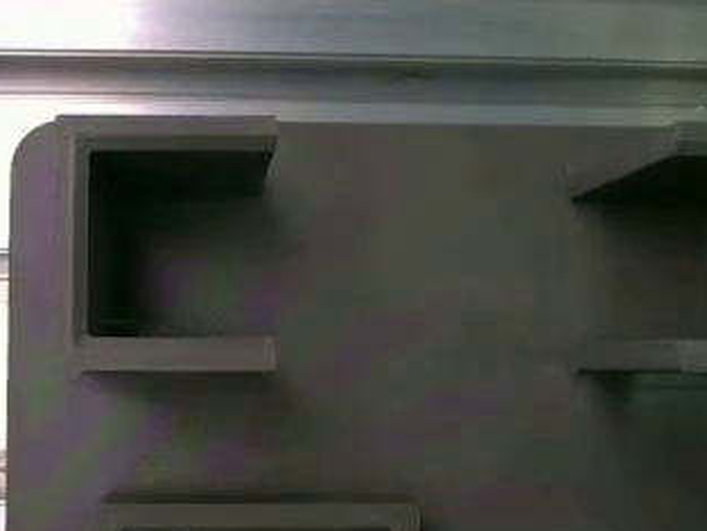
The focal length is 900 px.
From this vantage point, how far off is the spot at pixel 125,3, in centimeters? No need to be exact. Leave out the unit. 18
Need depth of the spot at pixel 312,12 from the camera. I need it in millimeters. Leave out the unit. 185
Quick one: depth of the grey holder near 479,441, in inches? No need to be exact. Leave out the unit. 7
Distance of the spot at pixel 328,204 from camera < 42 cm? Yes.
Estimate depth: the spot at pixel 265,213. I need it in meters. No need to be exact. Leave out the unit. 0.17
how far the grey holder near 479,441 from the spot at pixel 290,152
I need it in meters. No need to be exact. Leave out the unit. 0.07
